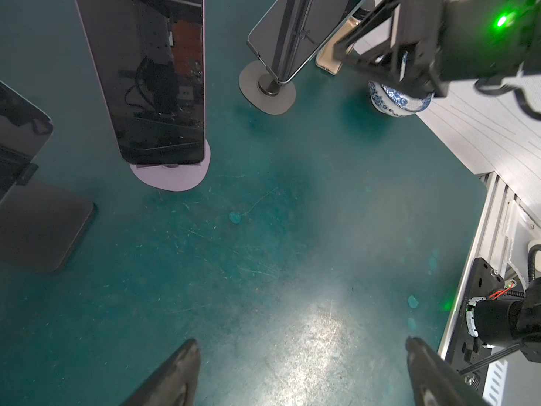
**Question:** Given that the blue-and-white bowl at 392,102 won't move, must the lilac round stand at 177,178 go left or right to reach it?
**Answer:** right

**Question:** is the lilac round stand at 177,178 down or up from the blue-and-white bowl at 392,102 in the photo? one word answer
**Answer:** down

